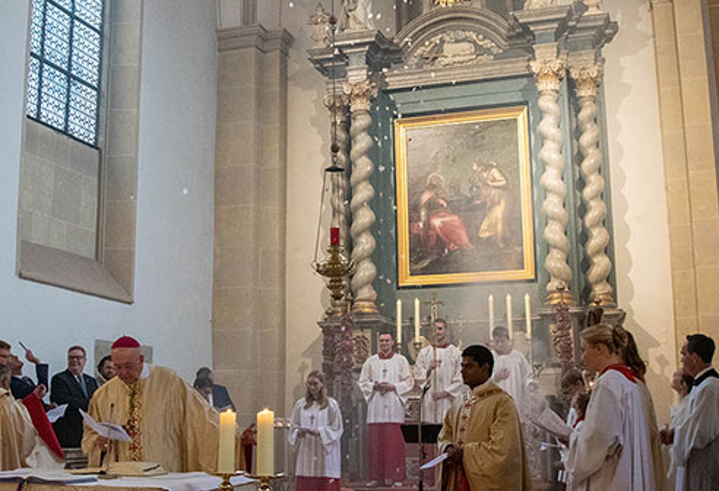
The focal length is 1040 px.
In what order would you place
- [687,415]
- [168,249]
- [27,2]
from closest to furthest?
[687,415], [27,2], [168,249]

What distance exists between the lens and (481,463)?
581 cm

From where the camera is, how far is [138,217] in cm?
1110

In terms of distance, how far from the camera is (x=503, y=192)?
12.4 m

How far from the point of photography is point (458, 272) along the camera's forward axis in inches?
485

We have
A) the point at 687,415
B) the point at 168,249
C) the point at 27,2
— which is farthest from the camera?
the point at 168,249

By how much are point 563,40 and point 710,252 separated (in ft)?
9.61

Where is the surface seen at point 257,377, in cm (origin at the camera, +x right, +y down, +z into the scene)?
(-123, 160, 1253)

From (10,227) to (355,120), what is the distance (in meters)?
5.06

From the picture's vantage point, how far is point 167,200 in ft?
38.7

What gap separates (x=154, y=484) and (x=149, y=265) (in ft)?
24.7

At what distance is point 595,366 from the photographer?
5624mm

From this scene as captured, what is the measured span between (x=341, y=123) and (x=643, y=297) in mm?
4114

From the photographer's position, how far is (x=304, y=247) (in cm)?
1312

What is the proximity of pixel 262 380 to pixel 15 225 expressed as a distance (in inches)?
173

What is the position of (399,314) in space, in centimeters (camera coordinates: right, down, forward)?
(43, 76, 1141)

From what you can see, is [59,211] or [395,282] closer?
[59,211]

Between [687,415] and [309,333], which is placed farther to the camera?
[309,333]

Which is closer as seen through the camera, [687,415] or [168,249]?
[687,415]

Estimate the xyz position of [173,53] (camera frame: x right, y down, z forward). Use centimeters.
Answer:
(-220, -227, 1216)

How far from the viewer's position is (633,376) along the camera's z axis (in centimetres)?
553

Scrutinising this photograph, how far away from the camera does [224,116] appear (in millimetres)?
13252

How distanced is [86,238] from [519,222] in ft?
16.2
